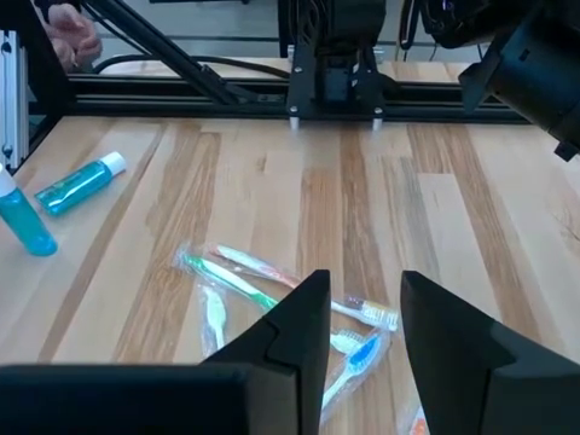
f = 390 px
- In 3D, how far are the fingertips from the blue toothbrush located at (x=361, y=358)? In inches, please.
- Approximately 8.2 inches.
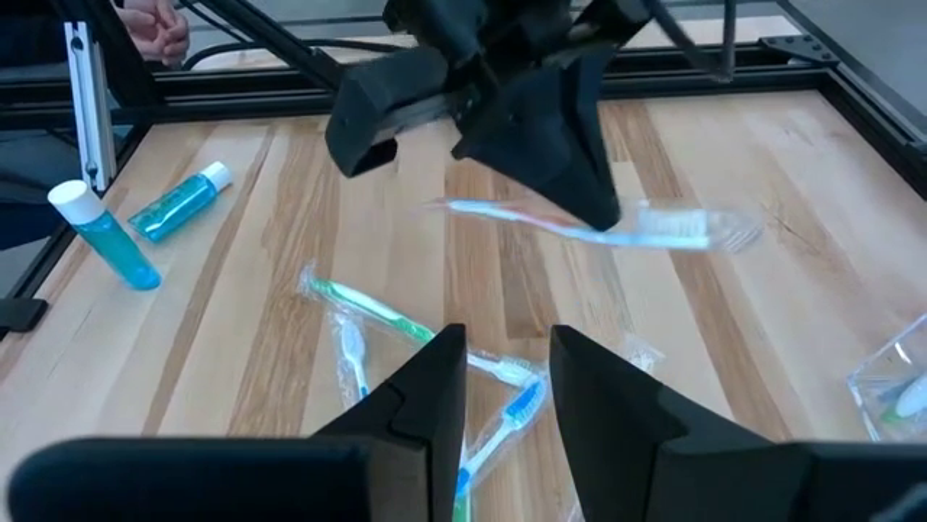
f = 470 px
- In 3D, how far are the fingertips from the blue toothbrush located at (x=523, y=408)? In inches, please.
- Approximately 7.6 inches.
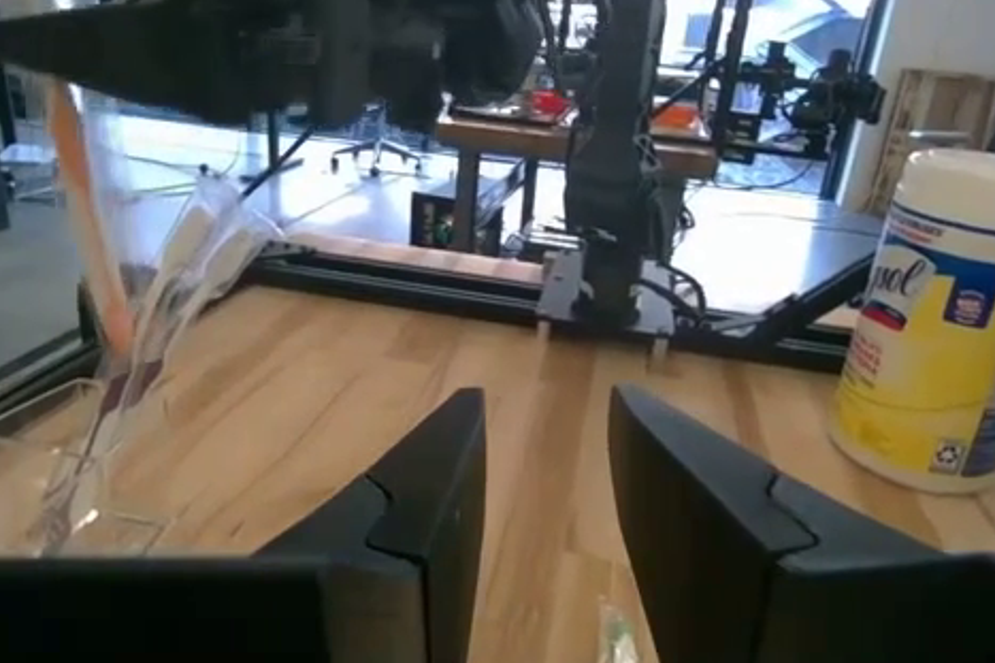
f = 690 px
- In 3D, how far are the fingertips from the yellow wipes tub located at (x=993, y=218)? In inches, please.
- Approximately 15.6 inches.
